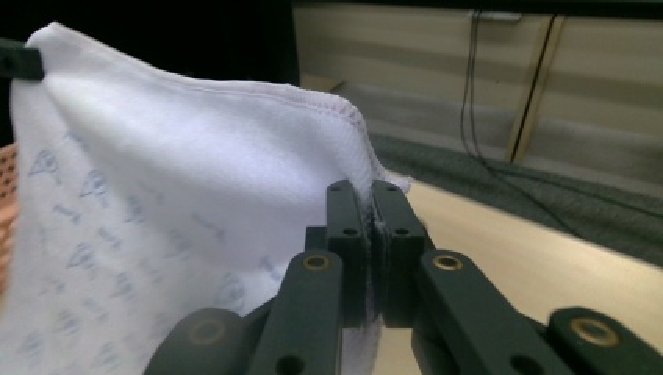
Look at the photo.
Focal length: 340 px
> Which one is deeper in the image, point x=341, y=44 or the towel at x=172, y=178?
That would be point x=341, y=44.
